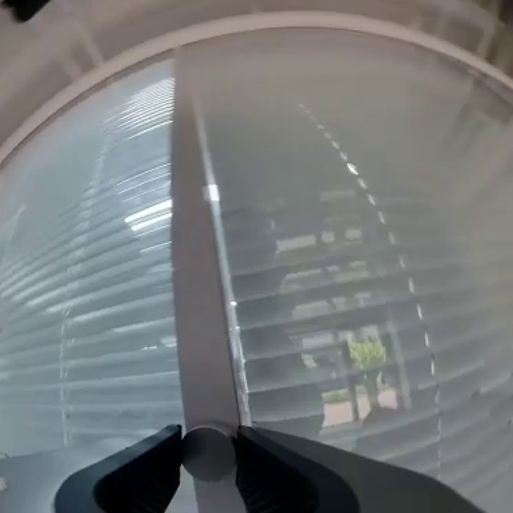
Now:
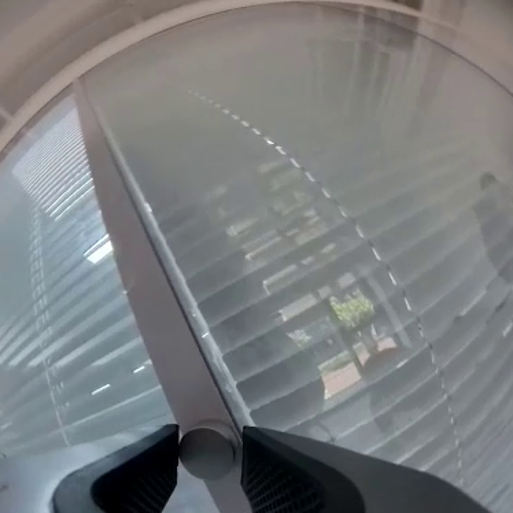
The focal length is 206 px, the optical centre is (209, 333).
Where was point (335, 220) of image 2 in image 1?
[378, 269]
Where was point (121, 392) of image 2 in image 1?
[131, 366]
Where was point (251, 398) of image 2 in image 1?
[255, 411]
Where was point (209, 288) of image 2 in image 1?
[244, 293]
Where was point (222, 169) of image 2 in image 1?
[290, 185]
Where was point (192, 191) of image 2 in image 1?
[256, 197]
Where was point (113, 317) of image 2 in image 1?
[146, 290]
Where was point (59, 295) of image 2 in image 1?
[98, 253]
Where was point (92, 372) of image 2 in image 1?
[108, 337]
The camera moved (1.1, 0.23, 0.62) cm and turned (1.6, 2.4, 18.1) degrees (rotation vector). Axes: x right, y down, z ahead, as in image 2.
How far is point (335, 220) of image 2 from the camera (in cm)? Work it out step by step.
Same point in image 1: (378, 269)
Lens distortion: too large to triangulate
Depth ≈ 13.2 cm
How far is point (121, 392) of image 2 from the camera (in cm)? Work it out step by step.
Same point in image 1: (131, 366)
Lens distortion: too large to triangulate
Depth ≈ 16.3 cm
